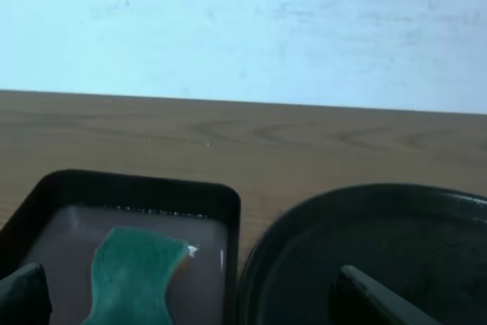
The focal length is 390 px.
How far should I advance the hand so its fingertips are level with the tray at (401, 245)? In m, please. Answer in a sentence.

In the gripper's forward direction, the gap from the tips to the tray at (401, 245) measures 0.202 m.

how much left or right till im lined up with the tray at (401, 245)
In m, please. Answer in a sentence.

I need to move sideways to line up with the tray at (401, 245), and the move is 0.191 m to the right.

